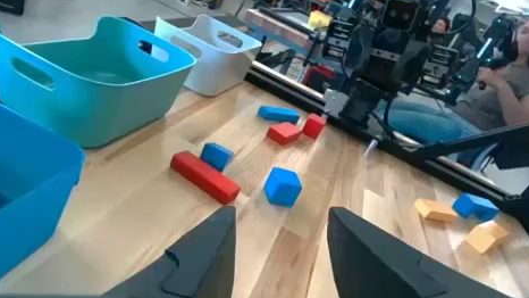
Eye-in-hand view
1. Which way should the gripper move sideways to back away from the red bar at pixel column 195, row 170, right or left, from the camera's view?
Right.
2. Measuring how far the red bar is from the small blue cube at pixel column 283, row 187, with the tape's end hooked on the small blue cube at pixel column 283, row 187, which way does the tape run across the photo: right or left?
Left.
